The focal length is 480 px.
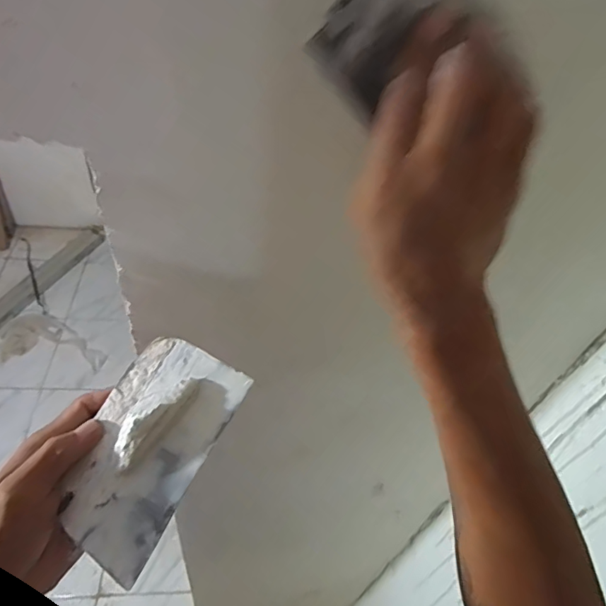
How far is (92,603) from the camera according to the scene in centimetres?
154.9

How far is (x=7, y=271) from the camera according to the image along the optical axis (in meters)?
2.294

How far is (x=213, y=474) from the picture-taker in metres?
0.752

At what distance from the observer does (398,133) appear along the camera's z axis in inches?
9.45

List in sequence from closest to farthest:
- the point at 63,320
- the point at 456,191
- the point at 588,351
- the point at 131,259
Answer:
the point at 456,191 → the point at 131,259 → the point at 588,351 → the point at 63,320

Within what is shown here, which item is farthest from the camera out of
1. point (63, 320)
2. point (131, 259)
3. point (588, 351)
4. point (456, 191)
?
point (63, 320)

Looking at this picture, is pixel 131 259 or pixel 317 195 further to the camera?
pixel 131 259

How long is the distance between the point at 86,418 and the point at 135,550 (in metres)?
0.098

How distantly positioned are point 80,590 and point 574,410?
65.81 inches

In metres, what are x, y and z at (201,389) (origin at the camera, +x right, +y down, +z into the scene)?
(-0.069, 0.059, 0.330)

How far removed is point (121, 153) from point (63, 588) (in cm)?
170.7

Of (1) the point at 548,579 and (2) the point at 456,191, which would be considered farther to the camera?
(1) the point at 548,579

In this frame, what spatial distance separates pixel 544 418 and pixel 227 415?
413mm

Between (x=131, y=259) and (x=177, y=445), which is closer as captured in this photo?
(x=177, y=445)

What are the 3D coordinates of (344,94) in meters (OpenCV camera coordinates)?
(0.022, -0.109, 0.252)

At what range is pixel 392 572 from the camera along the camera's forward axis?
3.532 feet

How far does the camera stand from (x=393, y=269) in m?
0.261

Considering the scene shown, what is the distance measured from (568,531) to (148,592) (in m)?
1.662

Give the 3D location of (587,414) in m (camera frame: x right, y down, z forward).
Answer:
(0.293, 0.114, 0.498)

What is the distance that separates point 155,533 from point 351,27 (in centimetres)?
30.7

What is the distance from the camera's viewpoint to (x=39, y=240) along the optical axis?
2.495 meters

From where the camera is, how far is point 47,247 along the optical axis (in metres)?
2.437

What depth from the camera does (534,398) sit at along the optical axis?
1.865ft
